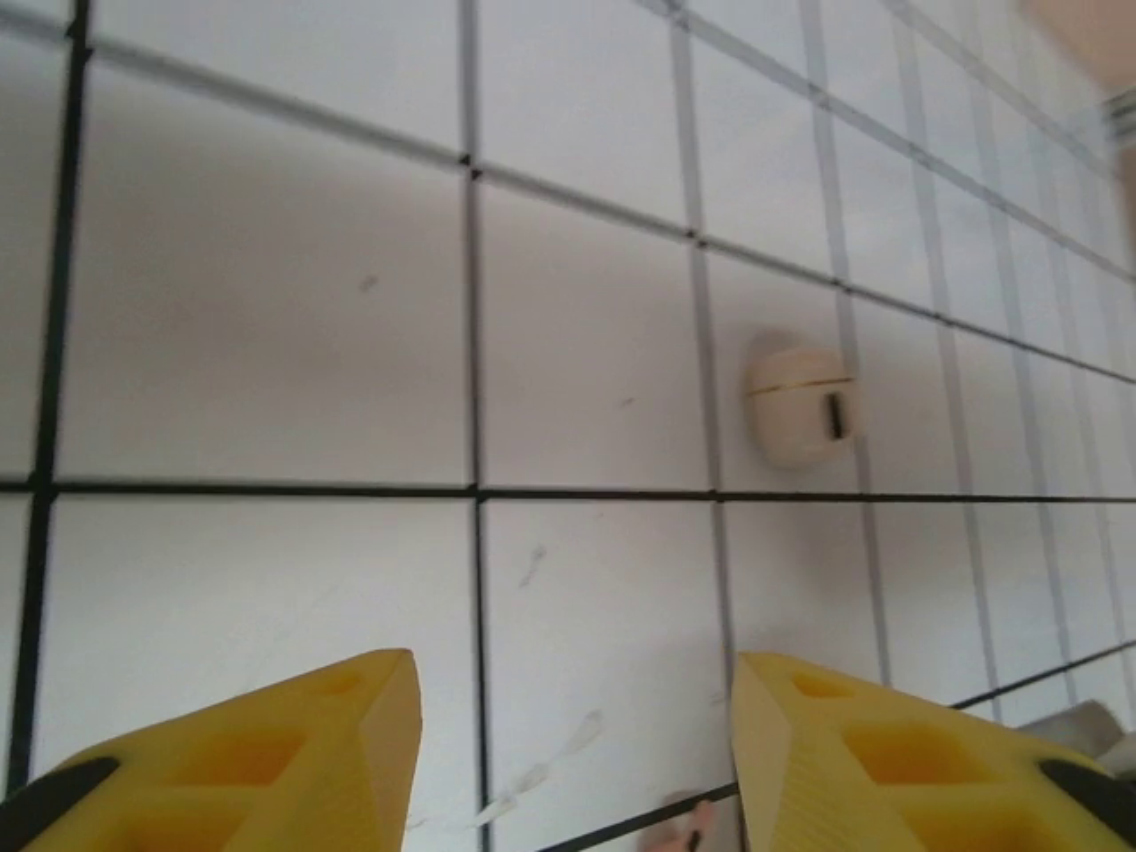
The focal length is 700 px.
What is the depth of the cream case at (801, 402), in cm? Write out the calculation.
True size: about 4.6 cm
Endpoints: (793, 346), (810, 465)
Apparent size = sqrt((810 - 793)^2 + (465 - 346)^2) = 120 px
Depth = focal length * true size / apparent size = 700 * 4.6 / 120 = 26.8 cm
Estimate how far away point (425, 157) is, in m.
0.206
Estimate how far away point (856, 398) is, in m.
0.283
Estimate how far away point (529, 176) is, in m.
0.228
